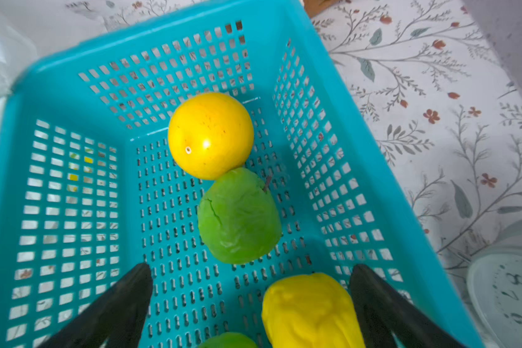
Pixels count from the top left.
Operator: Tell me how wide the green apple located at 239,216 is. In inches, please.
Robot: 2.8 inches.
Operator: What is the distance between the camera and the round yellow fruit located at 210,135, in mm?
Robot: 199 millimeters.
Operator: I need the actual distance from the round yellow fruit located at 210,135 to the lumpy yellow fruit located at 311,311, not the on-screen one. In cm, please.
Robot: 15.3 centimeters.
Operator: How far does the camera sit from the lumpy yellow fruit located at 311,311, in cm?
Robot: 14.0 centimeters.
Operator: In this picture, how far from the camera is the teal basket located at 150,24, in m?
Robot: 0.191 meters.
